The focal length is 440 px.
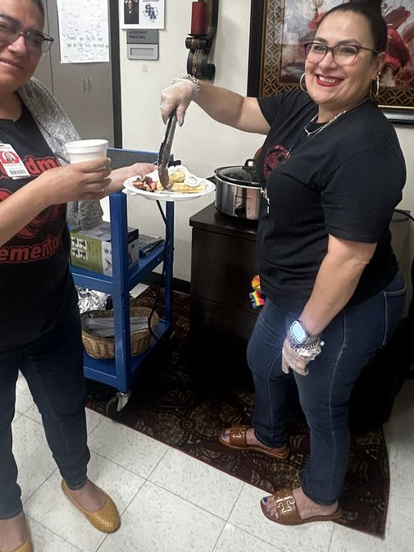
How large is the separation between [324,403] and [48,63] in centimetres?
315

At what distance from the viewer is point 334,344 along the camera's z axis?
1235 mm

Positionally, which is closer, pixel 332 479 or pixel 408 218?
pixel 332 479

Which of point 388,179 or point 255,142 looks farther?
point 255,142

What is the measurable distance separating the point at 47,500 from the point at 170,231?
1119mm

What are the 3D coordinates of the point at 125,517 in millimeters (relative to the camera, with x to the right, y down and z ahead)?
(-274, 764, 1567)

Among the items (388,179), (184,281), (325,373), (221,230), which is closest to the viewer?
(388,179)

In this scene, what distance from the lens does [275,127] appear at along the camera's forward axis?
4.26 feet

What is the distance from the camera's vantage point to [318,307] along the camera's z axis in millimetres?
1139

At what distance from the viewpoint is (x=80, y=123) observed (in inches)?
149

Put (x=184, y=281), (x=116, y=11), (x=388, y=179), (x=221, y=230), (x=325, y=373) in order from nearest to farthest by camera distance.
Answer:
(x=388, y=179) < (x=325, y=373) < (x=221, y=230) < (x=116, y=11) < (x=184, y=281)

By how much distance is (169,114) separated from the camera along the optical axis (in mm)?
1335

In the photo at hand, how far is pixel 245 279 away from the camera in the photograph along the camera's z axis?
1792mm

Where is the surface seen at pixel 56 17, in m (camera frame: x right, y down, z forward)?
(-1.18, -2.04, 3.13)

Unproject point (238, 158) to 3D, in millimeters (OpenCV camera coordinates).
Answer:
(164, -619, 2251)

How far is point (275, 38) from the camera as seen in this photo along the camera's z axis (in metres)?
1.90

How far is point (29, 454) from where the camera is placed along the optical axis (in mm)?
1761

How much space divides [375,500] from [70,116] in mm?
3279

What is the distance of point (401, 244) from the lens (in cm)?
194

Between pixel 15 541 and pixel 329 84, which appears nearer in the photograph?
pixel 329 84

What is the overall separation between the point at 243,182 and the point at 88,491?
46.5 inches

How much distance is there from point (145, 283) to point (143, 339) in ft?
2.19

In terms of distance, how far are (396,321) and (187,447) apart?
94 centimetres
